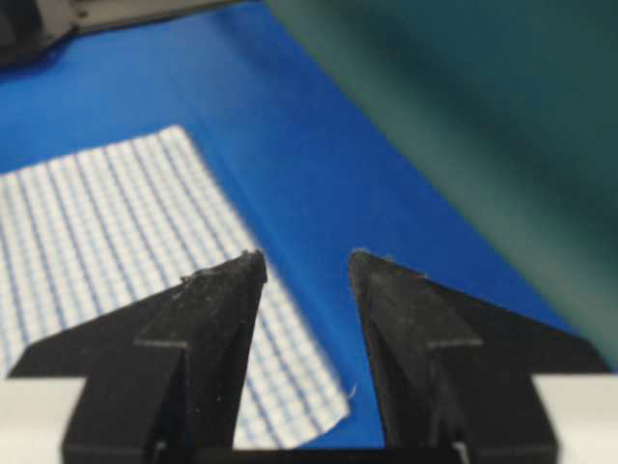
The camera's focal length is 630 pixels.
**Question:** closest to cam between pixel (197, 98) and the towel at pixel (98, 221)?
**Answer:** The towel at pixel (98, 221)

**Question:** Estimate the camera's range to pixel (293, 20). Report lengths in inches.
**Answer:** 31.7 in

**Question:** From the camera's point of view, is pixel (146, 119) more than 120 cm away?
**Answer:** No

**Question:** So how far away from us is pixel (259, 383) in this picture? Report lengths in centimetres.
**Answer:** 43.4 cm

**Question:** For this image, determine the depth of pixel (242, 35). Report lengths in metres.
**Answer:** 0.800 m

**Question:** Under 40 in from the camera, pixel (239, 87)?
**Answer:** Yes

